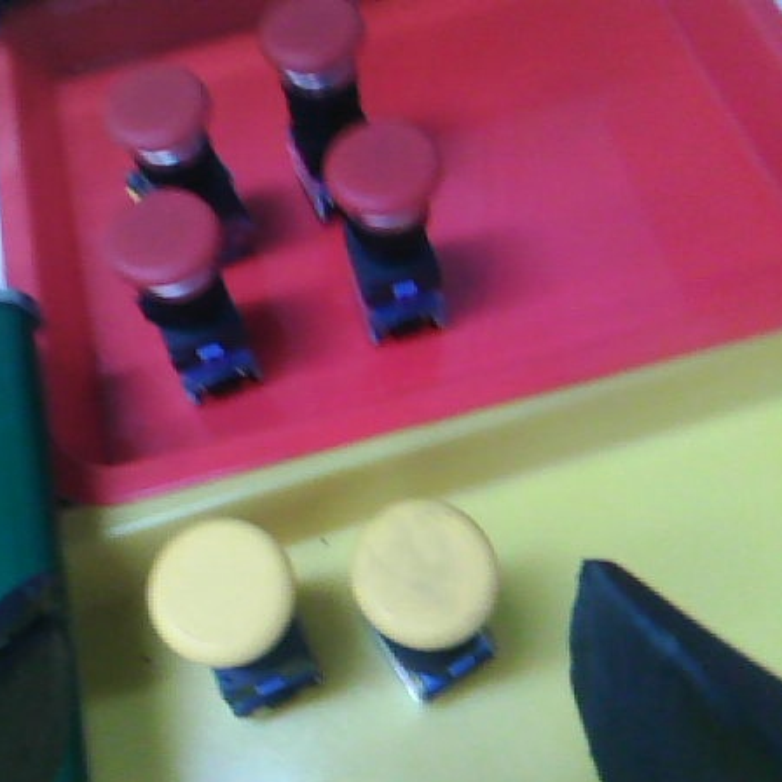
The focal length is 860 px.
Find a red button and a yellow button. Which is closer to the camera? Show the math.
Red button: pixel (157, 105), depth ~ 30.2 cm
Yellow button: pixel (426, 566), depth ~ 21.9 cm
Comparison: 21.9 < 30.2
Closer: yellow button
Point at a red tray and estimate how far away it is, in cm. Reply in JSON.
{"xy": [658, 192], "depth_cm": 36.0}
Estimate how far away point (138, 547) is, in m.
0.290
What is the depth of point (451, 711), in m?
0.274
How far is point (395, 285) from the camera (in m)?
0.310
